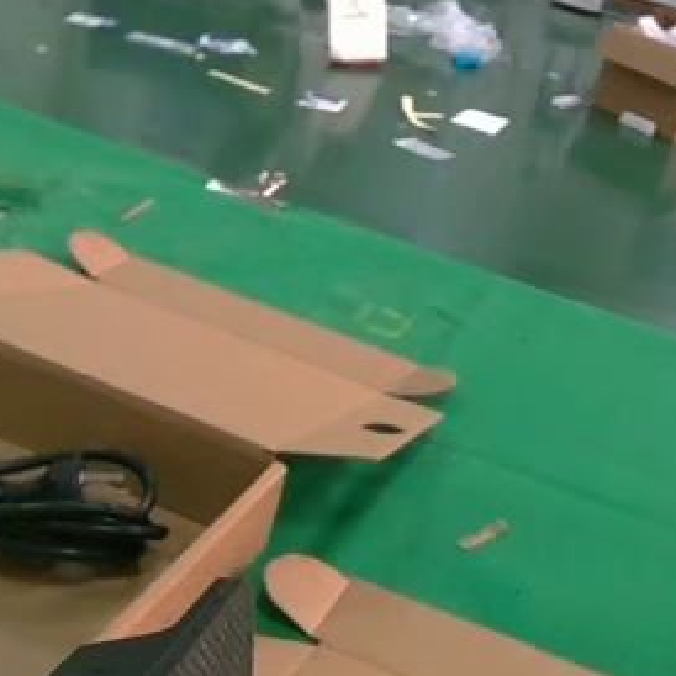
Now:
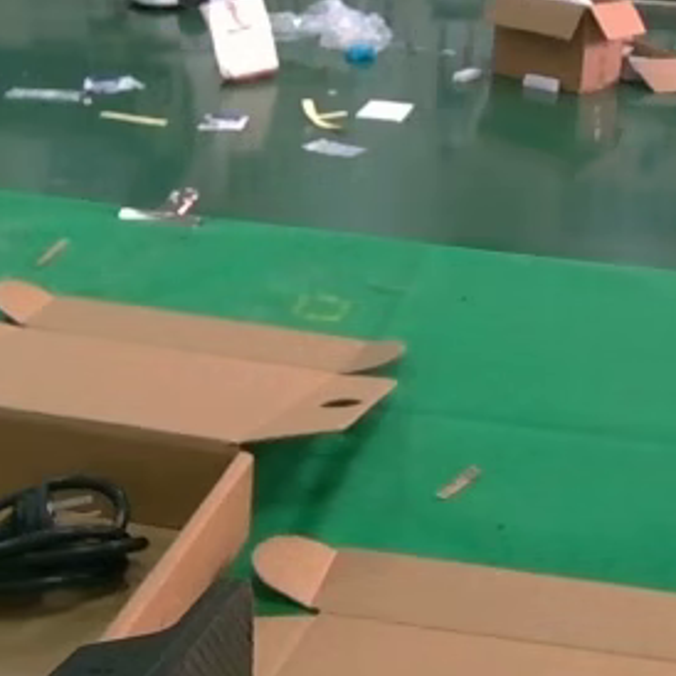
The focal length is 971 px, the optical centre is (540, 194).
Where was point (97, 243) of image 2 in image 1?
[180, 209]
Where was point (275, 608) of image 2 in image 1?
[277, 629]
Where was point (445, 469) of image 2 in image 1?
[473, 518]
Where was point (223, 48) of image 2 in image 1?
[337, 30]
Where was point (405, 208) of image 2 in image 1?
[480, 221]
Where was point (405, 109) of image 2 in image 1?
[499, 123]
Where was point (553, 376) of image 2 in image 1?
[599, 441]
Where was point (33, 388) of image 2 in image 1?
[91, 350]
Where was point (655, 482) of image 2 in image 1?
out of view
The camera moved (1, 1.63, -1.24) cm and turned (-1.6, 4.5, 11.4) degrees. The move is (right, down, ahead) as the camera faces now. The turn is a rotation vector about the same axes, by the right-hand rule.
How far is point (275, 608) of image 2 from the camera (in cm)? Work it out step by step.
Match in image 1: (277, 629)
Lens distortion: small
Corrected for the turn = (277, 629) rotated by (1.6, -4.5, -11.4) degrees = (288, 657)
Parallax in y = 657 - 608 = 49 px
Pixels from centre = 657 - 194 = 463 px
Depth = (focal length * move down - pixels from centre * move ahead) / parallax = (971 * 1.63 - 463 * (-1.24)) / 49 = (1582.73 - (-574.12)) / 49 = 2156.85 / 49 = 44.0 cm
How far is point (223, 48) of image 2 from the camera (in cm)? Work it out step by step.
Match in image 1: (337, 30)
Lens distortion: small
Corrected for the turn = (337, 30) rotated by (1.6, -4.5, -11.4) degrees = (223, 51)
Parallax in y = 51 - 48 = 3 px, too small to triangulate
Depth by eye ≈ 402.6 cm
